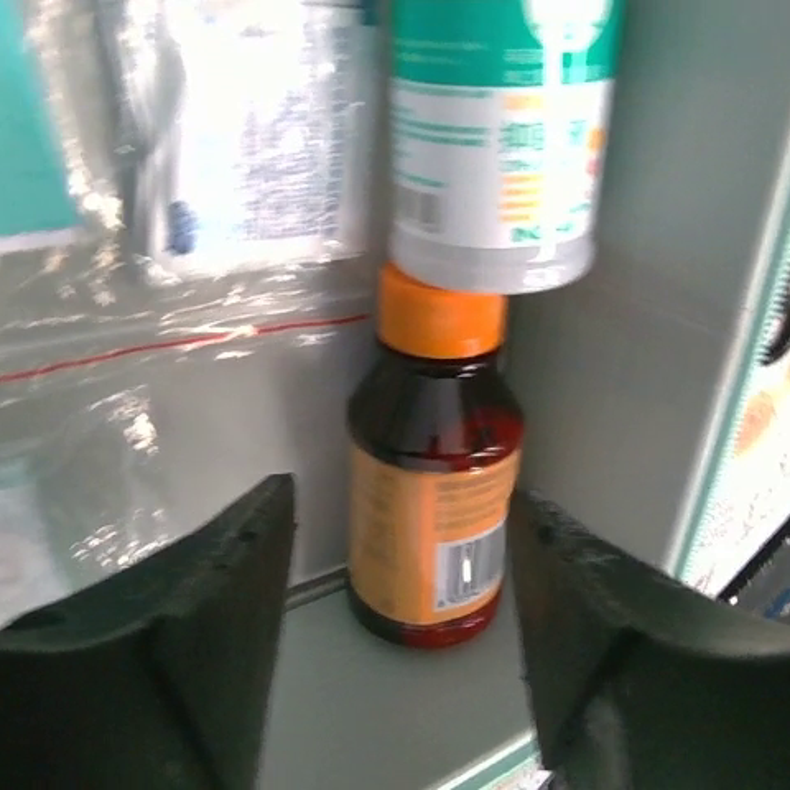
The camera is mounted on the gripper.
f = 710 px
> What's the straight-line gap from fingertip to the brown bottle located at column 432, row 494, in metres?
About 0.019 metres straight-line.
